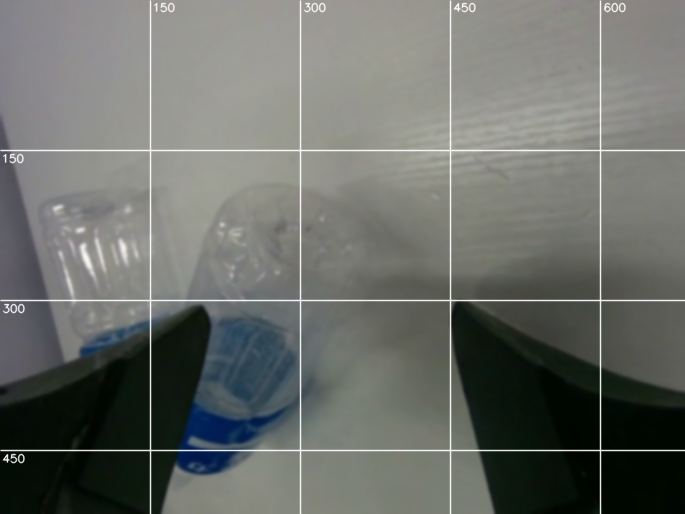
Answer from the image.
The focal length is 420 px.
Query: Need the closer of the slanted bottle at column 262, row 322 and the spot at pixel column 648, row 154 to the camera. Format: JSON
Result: {"result": "spot at pixel column 648, row 154"}
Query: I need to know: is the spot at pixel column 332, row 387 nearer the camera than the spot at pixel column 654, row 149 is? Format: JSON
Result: {"result": false}
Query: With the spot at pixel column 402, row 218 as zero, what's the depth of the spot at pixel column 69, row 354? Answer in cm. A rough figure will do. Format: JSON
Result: {"result_cm": 32}
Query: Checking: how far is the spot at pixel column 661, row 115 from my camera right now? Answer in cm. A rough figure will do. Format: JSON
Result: {"result_cm": 11}
